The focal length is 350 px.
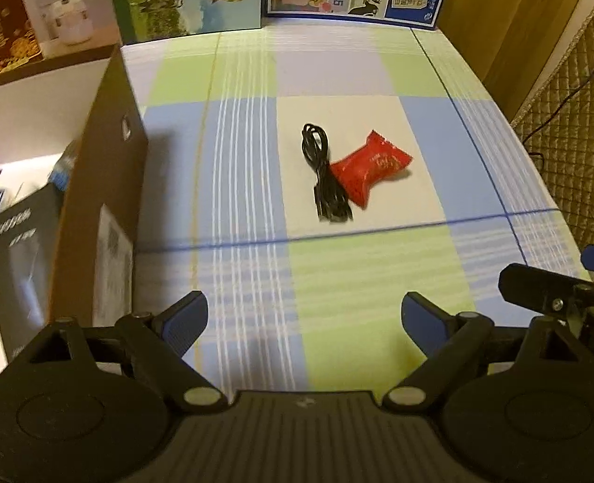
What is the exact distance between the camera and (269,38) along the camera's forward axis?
420mm

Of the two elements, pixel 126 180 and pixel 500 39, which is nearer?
pixel 126 180

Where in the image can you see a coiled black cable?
(326,174)

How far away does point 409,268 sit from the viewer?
281 millimetres

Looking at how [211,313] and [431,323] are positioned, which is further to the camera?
[211,313]

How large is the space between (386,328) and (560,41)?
35.50 inches

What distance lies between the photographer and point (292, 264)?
276 mm

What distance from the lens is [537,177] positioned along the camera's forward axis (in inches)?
13.47

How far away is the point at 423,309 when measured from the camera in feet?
0.40

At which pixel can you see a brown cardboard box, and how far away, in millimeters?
[98,195], 189 millimeters

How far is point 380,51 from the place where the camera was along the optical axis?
16.75 inches

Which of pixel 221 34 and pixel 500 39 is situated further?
pixel 500 39

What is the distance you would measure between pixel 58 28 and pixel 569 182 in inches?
40.84

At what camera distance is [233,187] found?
30.4cm

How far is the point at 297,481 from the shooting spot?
44mm

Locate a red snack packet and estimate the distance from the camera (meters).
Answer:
(370,167), 0.293 meters

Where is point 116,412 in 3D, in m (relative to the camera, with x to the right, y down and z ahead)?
(-0.034, 0.033, 0.054)

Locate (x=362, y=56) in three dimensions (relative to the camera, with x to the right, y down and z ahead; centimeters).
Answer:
(8.7, -24.5, 41.5)

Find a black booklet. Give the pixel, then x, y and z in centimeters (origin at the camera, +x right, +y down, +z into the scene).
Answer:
[20,270], at (-19.4, 2.5, 18.9)

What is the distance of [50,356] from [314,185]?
0.27 meters

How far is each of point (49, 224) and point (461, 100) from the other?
18.33 inches
